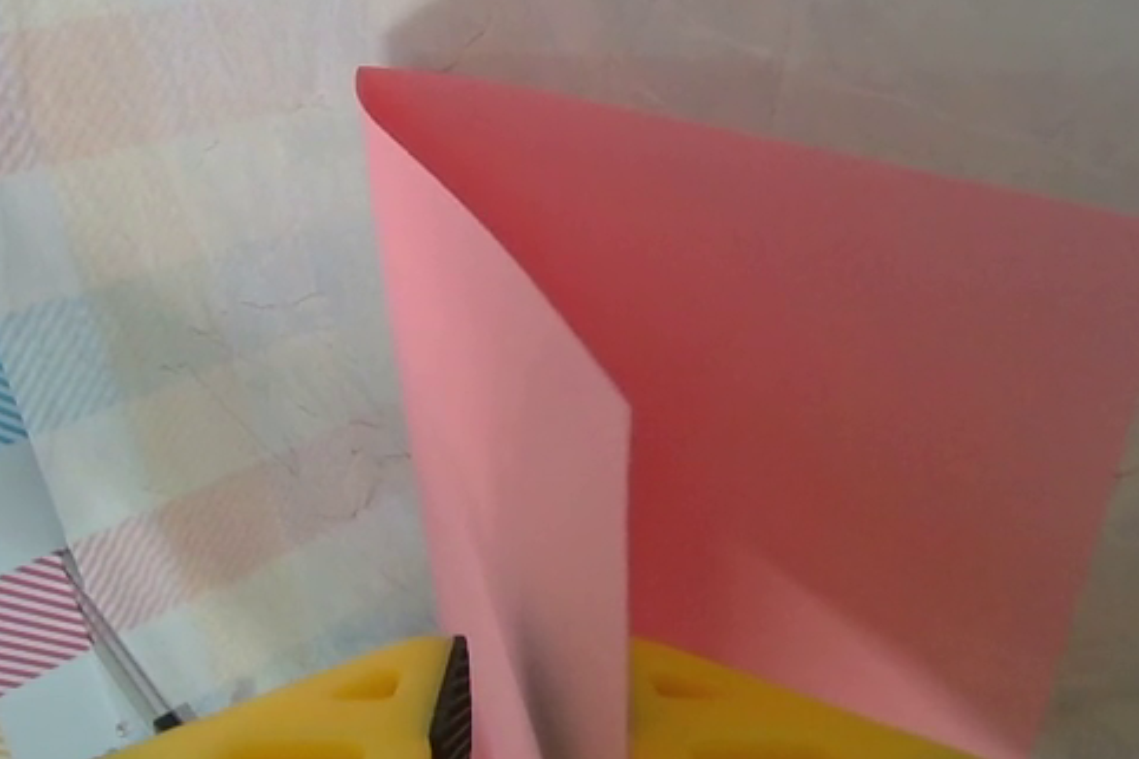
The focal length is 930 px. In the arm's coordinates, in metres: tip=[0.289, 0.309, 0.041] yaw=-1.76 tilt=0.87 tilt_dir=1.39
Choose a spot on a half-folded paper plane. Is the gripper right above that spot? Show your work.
Half-folded paper plane: at (828, 404)
Where the gripper would land: (714, 553)
Error right in the image: about 0.011 m
Error up in the image: about 0.026 m
Image right, in the arm's axes = (cos(yaw), sin(yaw)) = (cos(-1.76), sin(-1.76)) = (-0.188, -0.982)
Image up, in the arm's axes = (-sin(yaw), cos(yaw)) = (0.982, -0.188)
Move = error right * image right + error up * image up = 0.011 * (-0.188, -0.982) + 0.026 * (0.982, -0.188) = (0.023, -0.016) m
Target = tip + move = (0.289, 0.309) + (0.023, -0.016) = (0.312, 0.293) m
Distance to move = sqrt(0.023^2 + (-0.016)^2) = 0.028 m
Lined up (within 0.02 m)? 0.028 >= 0.02, so no
